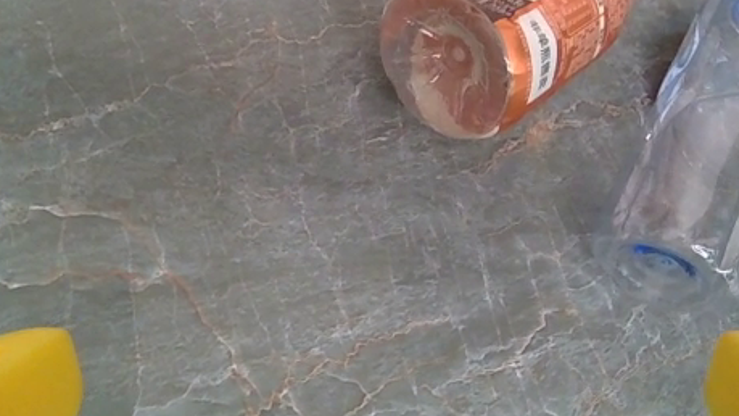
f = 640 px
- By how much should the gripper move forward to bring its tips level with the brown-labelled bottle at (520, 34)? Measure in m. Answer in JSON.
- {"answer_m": 0.112}
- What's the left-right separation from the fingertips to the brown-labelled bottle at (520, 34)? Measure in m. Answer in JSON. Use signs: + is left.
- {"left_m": -0.038}
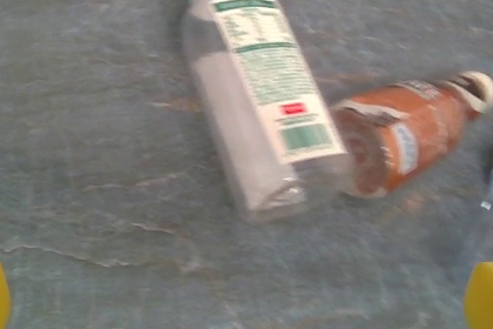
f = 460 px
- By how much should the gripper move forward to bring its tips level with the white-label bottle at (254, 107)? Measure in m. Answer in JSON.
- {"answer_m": 0.144}
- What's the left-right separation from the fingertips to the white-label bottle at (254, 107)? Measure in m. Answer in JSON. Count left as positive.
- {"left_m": -0.009}
